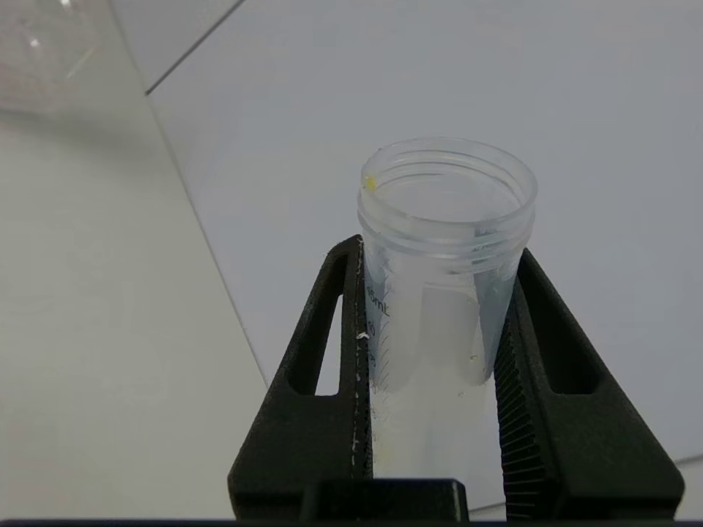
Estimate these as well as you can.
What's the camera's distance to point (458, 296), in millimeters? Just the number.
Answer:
92
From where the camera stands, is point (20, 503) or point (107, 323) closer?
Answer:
point (20, 503)
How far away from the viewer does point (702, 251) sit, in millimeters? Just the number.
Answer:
228
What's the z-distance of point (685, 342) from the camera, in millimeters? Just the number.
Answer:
235
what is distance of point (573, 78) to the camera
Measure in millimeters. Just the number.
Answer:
253
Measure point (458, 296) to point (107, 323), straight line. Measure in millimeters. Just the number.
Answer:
273
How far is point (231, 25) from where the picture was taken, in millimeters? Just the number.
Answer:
371
